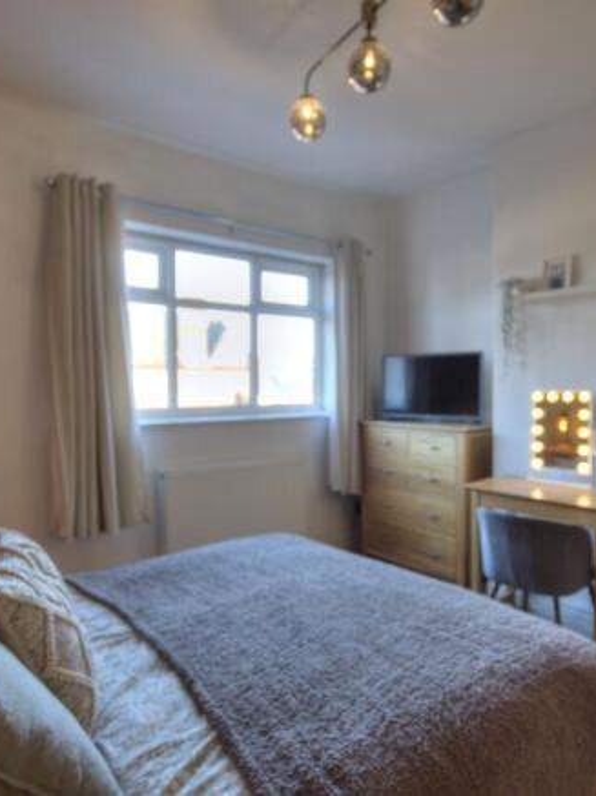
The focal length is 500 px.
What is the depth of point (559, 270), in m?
2.569
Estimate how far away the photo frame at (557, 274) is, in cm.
258.4
